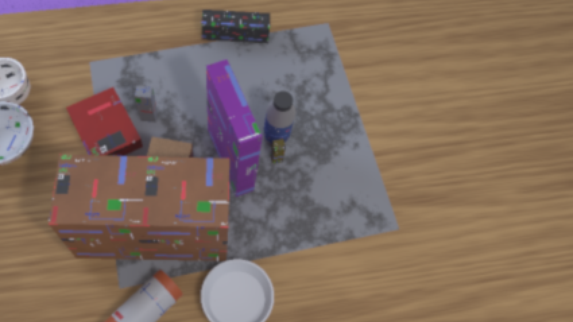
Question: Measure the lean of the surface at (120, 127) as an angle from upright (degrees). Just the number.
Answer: 90

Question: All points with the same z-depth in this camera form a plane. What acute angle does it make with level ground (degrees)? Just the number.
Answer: 24

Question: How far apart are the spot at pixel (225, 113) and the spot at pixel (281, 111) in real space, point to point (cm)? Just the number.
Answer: 12.9

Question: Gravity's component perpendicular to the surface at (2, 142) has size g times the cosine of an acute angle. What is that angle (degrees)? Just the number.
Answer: 0

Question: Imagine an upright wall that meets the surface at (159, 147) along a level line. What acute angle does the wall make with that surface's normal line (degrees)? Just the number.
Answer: 0

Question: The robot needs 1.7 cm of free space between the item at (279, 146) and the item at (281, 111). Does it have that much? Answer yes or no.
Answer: no

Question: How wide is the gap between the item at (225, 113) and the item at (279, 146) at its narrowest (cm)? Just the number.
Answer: 4.7

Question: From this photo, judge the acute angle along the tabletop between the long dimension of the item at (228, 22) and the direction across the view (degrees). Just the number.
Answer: 1

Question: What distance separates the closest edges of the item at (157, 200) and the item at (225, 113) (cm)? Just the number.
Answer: 1.5

